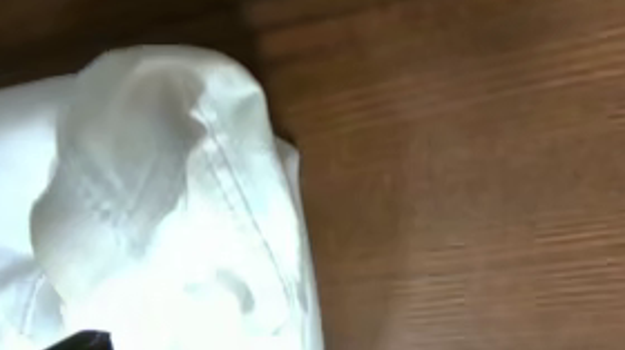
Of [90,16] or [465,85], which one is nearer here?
[465,85]

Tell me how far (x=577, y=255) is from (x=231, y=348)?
10.4 centimetres

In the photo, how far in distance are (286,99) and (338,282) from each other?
57mm

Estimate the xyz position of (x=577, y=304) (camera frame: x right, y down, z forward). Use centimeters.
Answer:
(6.9, 3.4, 18.4)

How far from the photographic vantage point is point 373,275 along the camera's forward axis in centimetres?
21.4

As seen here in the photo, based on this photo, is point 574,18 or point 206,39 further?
point 206,39

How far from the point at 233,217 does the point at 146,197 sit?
23mm

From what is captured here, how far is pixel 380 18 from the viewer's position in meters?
0.186

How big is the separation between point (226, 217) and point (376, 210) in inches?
1.59

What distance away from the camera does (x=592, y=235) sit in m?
0.176

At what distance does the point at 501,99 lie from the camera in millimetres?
176

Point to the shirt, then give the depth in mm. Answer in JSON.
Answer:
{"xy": [132, 264], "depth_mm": 205}

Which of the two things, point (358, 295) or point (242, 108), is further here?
point (358, 295)

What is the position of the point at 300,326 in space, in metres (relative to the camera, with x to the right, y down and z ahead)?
(-0.002, 0.044, 0.221)

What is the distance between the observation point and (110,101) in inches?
7.82

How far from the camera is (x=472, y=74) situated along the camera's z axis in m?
0.178

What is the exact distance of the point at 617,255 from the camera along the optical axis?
0.174 metres

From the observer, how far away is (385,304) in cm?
21.6
